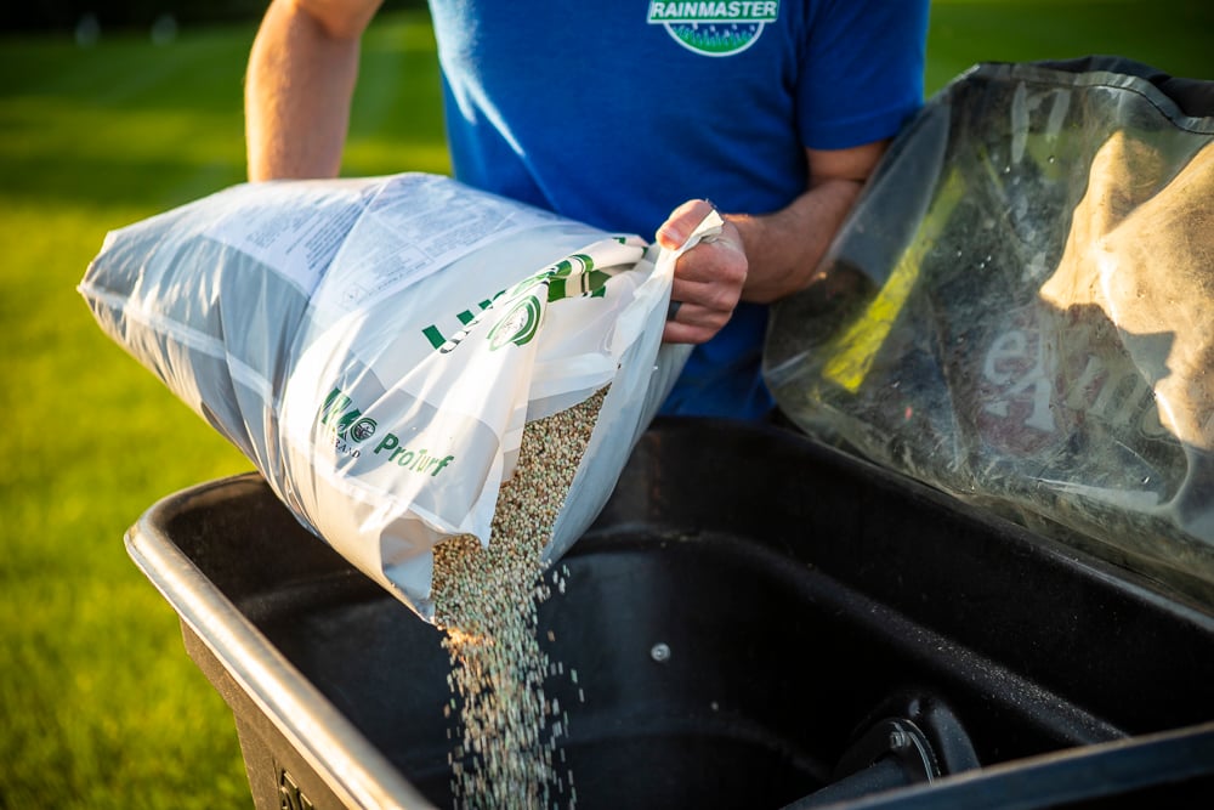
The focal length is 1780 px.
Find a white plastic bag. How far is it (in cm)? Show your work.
Pixel: (391, 349)
Opposite edges: (80, 290), (668, 387)
Span in the image = sqrt((668 - 80)^2 + (387 - 290)^2) = 596 px
Actual span: about 46.0 cm
Depth = focal length * actual span / span in the image = 1780 * 46.0 / 596 = 137.4 cm
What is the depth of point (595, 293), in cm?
137.5
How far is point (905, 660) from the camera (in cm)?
144.6
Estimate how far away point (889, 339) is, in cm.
154.4
